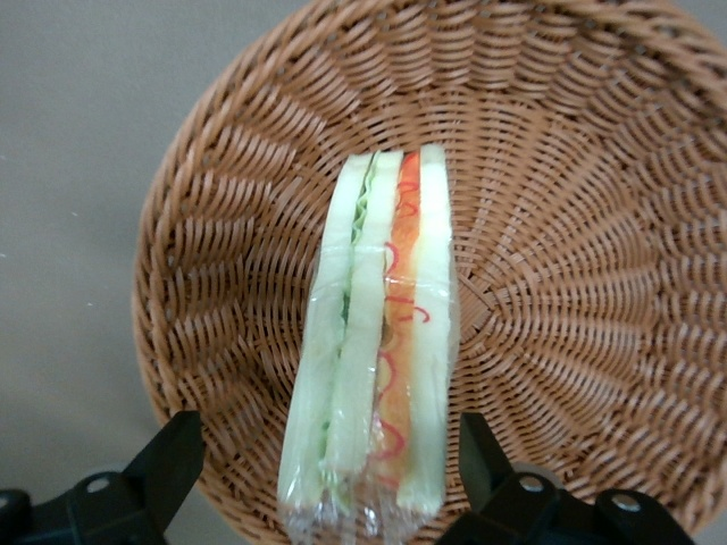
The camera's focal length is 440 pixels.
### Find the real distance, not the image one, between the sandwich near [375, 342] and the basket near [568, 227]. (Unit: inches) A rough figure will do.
5in

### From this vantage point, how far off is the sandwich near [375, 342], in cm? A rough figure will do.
14cm

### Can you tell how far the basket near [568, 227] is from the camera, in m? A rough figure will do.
0.22m

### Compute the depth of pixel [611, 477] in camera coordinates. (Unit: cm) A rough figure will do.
23cm

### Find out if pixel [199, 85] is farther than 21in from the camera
no

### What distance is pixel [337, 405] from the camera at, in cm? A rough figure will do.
13cm

